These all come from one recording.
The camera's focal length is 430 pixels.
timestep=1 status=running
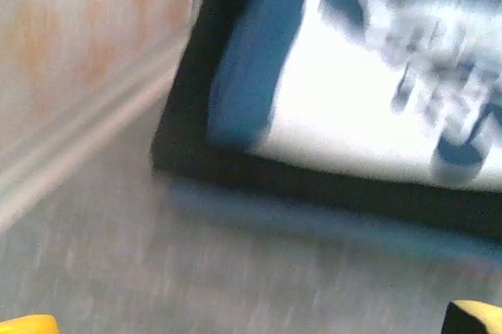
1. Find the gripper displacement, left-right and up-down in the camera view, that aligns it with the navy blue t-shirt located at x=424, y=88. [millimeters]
92 mm right and 11 mm up.
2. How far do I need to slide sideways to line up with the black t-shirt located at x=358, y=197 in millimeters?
57 mm right.
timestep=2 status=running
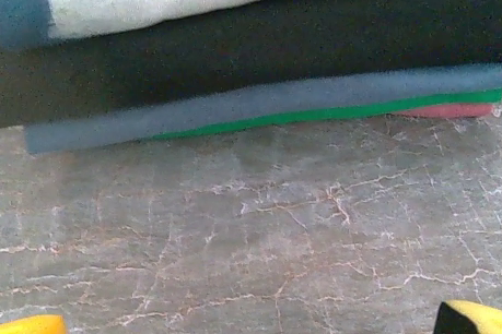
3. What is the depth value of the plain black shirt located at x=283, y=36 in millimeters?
~164 mm.
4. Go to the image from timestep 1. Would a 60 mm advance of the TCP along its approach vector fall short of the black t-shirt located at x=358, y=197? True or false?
True.
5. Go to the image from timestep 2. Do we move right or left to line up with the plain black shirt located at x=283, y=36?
Right.
